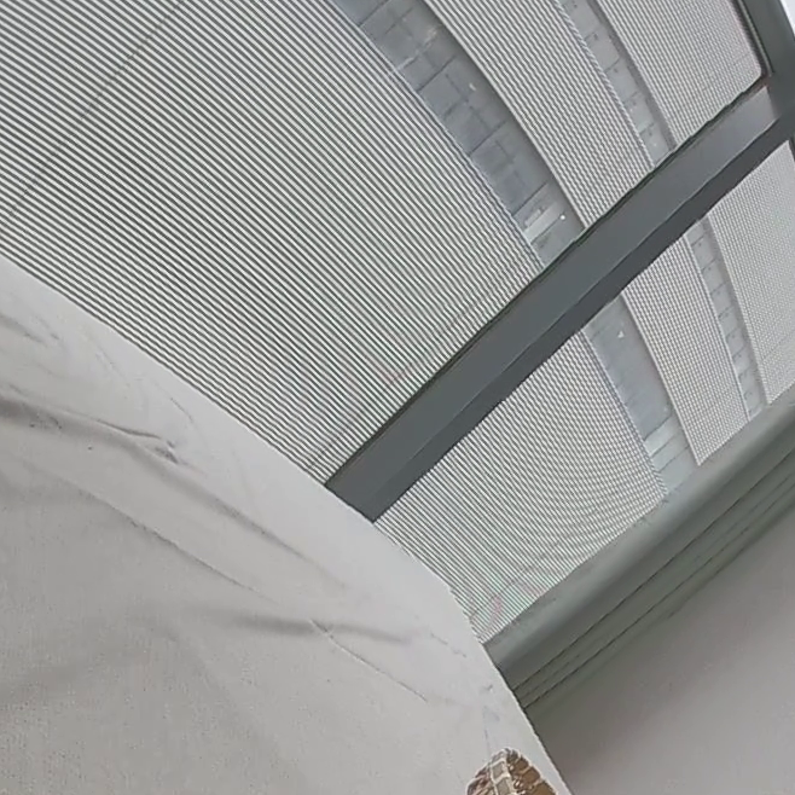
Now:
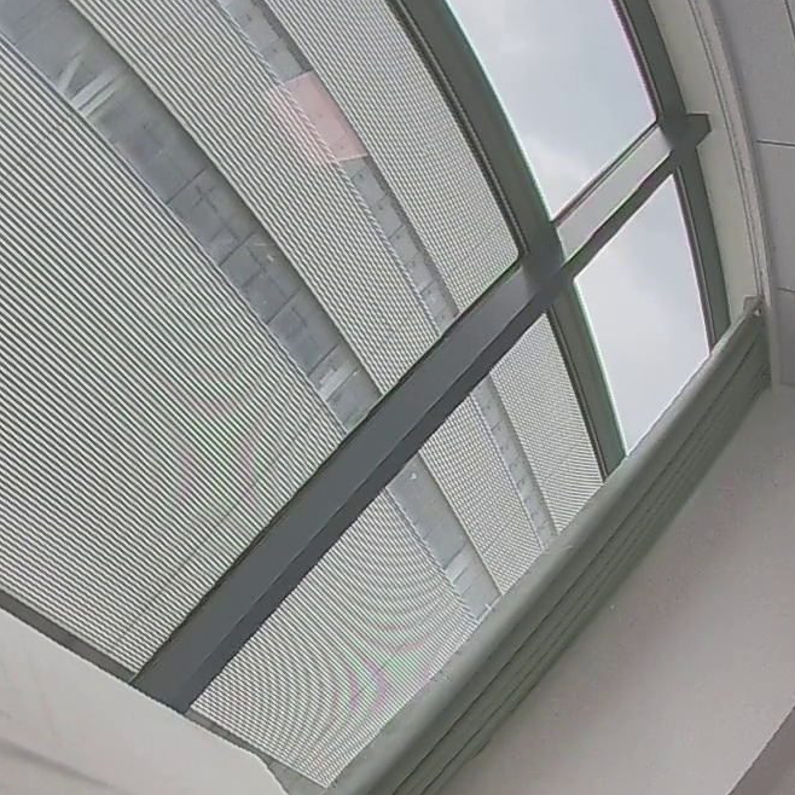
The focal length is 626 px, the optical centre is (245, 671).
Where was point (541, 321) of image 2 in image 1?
[779, 154]
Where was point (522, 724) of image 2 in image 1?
[721, 592]
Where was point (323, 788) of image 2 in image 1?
[499, 626]
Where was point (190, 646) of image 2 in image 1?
[386, 453]
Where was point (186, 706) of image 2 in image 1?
[370, 519]
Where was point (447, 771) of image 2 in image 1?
[635, 629]
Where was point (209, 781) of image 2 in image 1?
[398, 585]
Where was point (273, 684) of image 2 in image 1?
[468, 504]
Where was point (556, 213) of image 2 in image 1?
out of view
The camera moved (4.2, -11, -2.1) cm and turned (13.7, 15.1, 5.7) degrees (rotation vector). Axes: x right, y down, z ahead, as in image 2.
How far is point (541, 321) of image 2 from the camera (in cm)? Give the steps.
In image 1: (779, 154)
Lens distortion: too large to triangulate
Depth by eye ≈ 154.2 cm
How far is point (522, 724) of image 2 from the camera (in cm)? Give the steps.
In image 1: (721, 592)
Lens distortion: too large to triangulate
Depth by eye ≈ 212.0 cm
